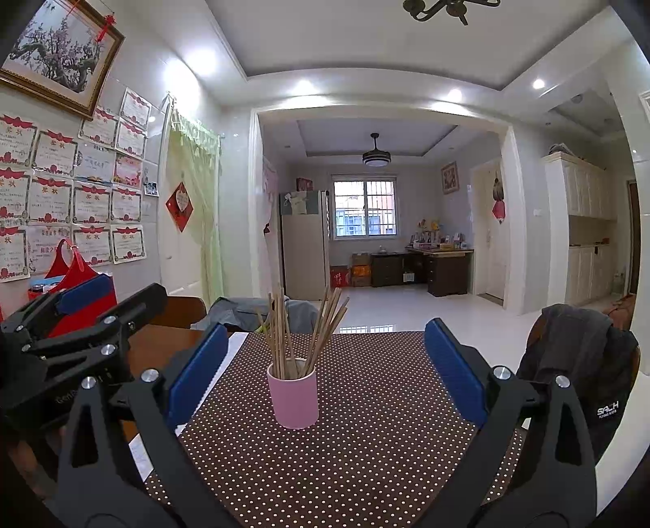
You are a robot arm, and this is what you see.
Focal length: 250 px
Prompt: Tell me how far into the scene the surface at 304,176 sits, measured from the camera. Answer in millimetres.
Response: 4804 millimetres

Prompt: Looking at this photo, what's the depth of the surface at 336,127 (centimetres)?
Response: 335.8 centimetres

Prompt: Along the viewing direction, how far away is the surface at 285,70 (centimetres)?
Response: 189.2 centimetres

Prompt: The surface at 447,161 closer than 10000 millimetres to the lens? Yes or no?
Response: Yes

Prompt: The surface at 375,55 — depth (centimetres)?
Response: 168.1 centimetres

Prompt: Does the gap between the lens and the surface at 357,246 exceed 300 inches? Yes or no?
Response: No

